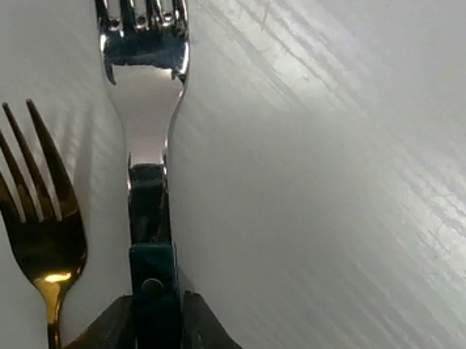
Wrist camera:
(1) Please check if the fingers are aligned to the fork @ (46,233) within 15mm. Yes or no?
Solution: no
